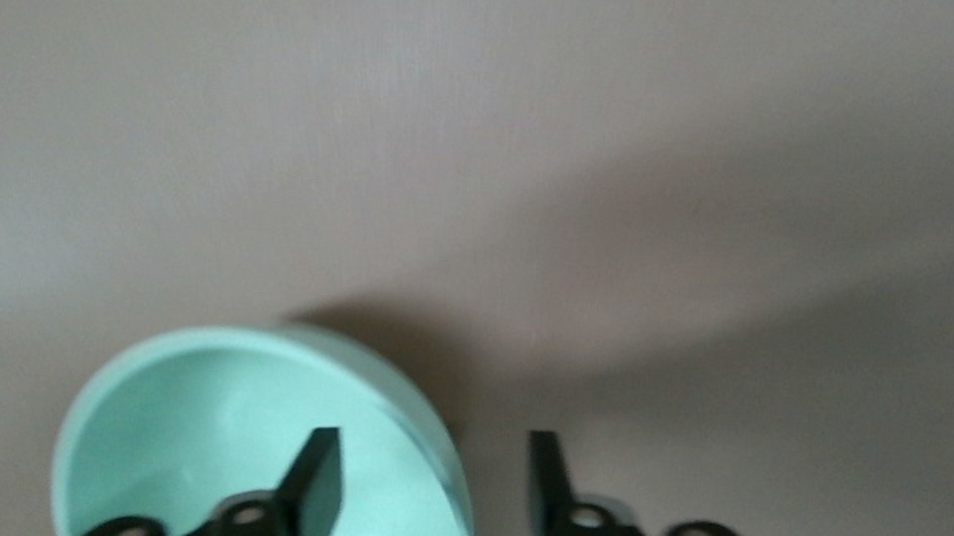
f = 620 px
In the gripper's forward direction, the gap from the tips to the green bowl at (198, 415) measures 0.054 meters.
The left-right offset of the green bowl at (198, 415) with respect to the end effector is 0.088 meters to the left.
